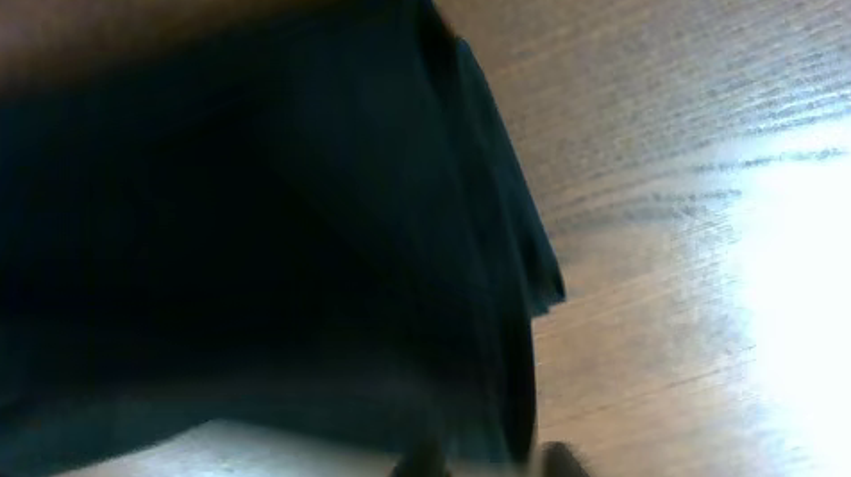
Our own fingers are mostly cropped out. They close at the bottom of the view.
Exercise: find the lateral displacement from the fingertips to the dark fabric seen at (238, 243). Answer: left: 0.087 m
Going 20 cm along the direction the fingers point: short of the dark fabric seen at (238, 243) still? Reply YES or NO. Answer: NO
